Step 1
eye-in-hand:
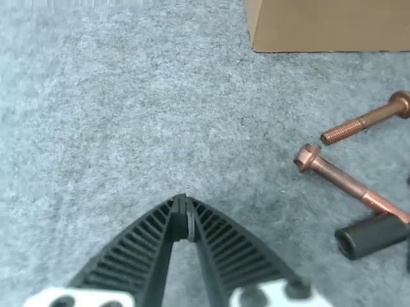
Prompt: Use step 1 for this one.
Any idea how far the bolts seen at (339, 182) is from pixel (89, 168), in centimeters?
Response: 16.1 cm

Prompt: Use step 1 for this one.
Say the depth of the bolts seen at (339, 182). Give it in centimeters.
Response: 18.1 cm

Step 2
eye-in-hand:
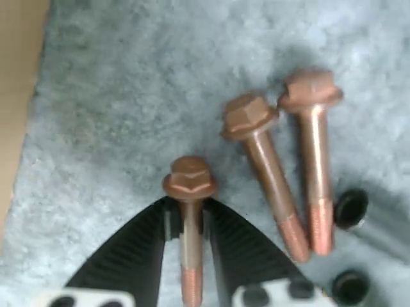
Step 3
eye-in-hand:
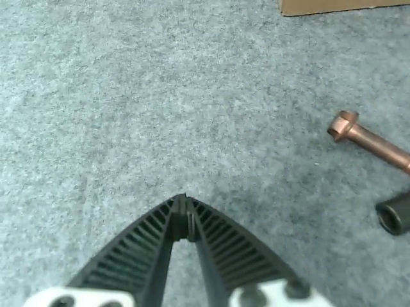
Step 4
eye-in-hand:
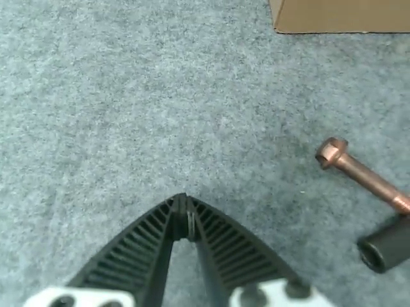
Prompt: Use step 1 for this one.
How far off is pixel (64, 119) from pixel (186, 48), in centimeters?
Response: 11.2 cm

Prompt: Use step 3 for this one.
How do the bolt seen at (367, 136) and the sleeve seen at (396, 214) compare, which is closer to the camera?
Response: The sleeve

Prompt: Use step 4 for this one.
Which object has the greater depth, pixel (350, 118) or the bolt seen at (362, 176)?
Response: Pixel (350, 118)

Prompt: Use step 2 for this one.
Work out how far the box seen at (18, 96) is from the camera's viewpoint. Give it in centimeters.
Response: 9.6 cm

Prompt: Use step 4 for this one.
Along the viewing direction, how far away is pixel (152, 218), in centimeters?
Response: 10.9 cm

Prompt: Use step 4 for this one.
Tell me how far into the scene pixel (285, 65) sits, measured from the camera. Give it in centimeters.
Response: 20.2 cm

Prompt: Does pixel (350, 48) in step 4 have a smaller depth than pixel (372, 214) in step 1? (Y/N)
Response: N

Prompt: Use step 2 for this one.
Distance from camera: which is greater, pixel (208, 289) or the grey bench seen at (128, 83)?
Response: Pixel (208, 289)

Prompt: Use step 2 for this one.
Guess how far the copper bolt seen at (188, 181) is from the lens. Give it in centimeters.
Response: 9.7 cm

